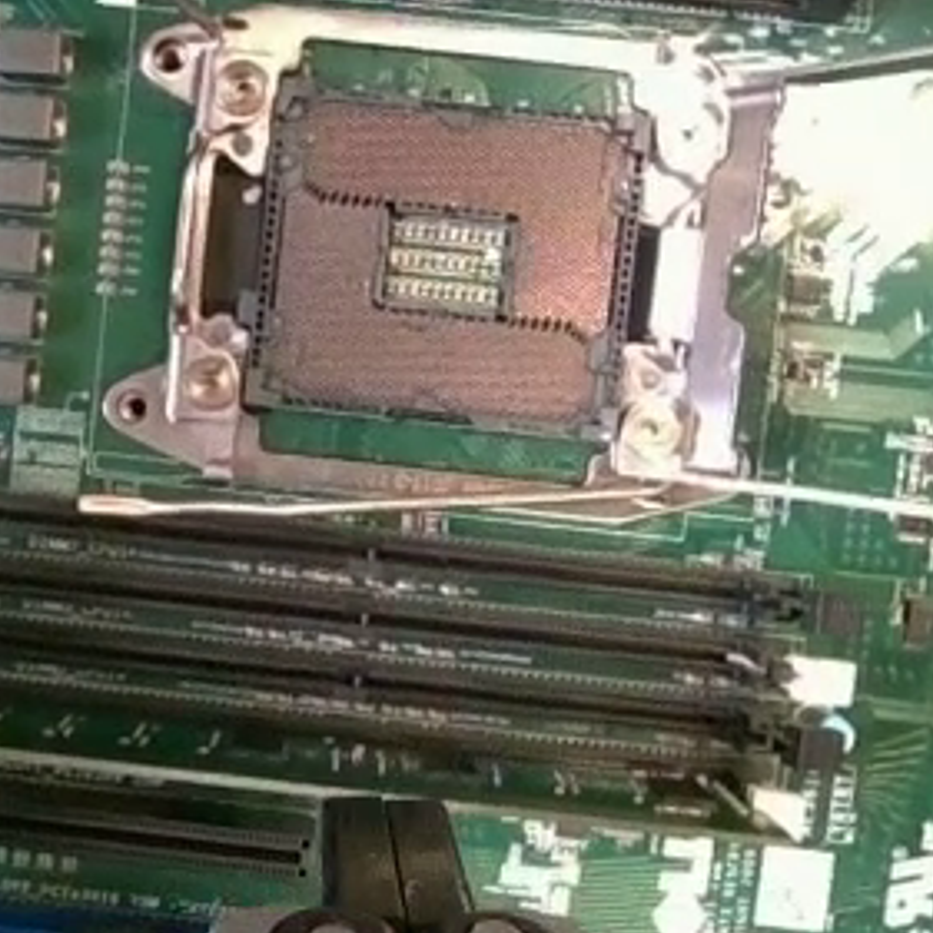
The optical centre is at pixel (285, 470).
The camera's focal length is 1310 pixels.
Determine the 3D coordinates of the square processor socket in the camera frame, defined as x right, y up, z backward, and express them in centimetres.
(2.6, 3.6, -20.9)

